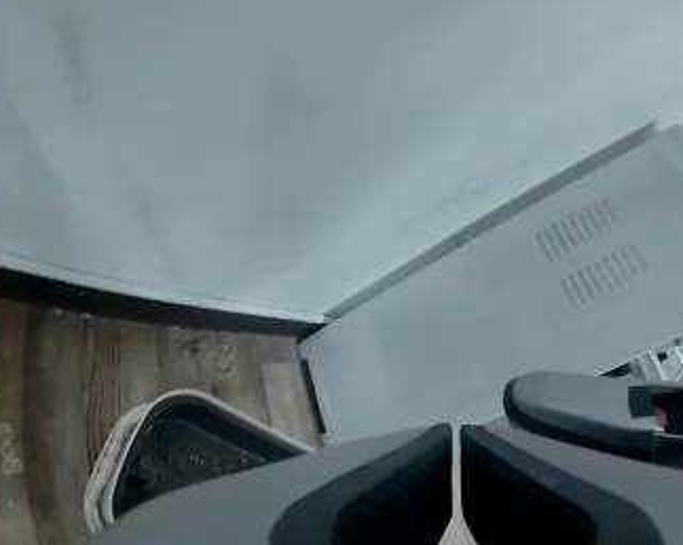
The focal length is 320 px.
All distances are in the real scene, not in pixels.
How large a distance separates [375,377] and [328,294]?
17.4 cm

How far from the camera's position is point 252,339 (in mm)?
658

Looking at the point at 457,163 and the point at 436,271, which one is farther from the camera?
the point at 436,271

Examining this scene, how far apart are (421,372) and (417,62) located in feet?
1.467

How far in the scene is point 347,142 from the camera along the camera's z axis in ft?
1.017

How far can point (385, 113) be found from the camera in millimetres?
284

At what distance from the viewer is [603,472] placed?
0.170 ft

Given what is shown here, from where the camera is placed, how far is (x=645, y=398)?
0.106 m

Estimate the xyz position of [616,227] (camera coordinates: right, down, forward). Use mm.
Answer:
(362, -66, 323)

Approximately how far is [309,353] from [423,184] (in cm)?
45.9

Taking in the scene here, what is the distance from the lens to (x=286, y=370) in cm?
67.9

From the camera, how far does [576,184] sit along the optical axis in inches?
14.57

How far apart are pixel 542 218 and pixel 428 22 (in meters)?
0.324

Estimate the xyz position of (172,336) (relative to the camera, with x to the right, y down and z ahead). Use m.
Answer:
(-0.291, 0.105, 0.547)

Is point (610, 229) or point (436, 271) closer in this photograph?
point (610, 229)

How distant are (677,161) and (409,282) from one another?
468 millimetres

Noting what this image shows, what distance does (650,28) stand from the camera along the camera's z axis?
17.8cm

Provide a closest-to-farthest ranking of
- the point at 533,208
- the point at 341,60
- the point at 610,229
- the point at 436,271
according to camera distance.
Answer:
the point at 341,60, the point at 610,229, the point at 533,208, the point at 436,271

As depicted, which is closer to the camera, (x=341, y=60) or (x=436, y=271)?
(x=341, y=60)

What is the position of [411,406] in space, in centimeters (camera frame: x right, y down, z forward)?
(11.0, 23.1, 51.4)

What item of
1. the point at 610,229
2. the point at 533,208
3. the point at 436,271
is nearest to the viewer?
the point at 610,229

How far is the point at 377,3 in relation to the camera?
19.3 cm

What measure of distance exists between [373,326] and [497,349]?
23.9 centimetres
